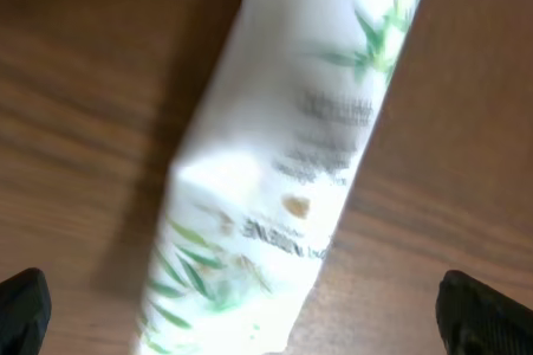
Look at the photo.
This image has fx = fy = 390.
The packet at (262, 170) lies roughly 1.6 inches from the fingertips.
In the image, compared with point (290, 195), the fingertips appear lower.
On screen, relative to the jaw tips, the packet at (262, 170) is higher.
